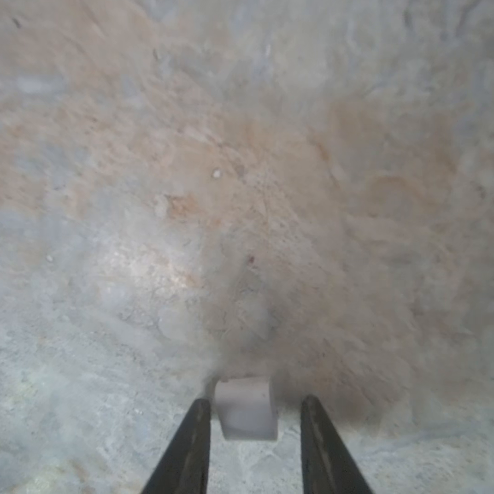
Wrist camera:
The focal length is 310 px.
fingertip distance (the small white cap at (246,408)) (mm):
5
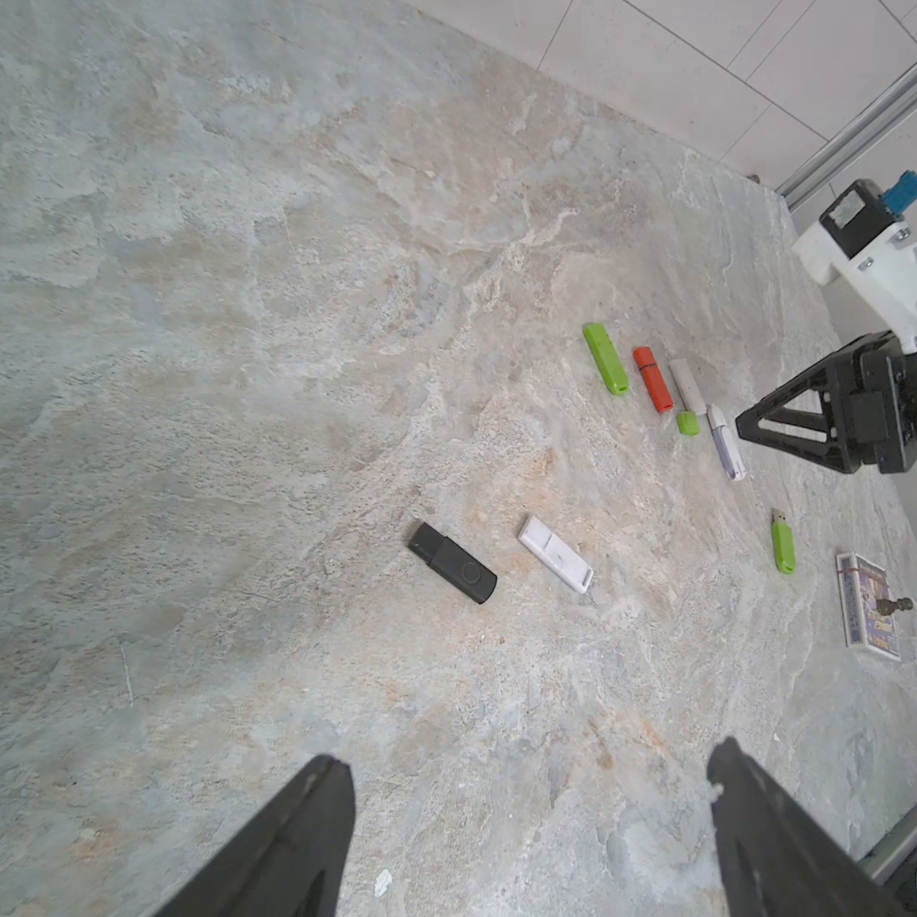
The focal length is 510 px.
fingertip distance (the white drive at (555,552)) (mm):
227
